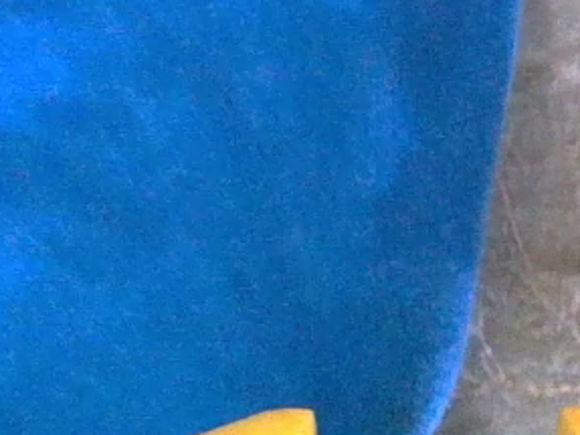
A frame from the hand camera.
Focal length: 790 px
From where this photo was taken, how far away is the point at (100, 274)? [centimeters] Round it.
Approximately 14cm.
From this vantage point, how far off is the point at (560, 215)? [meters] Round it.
0.11m, roughly.
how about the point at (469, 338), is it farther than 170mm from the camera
No
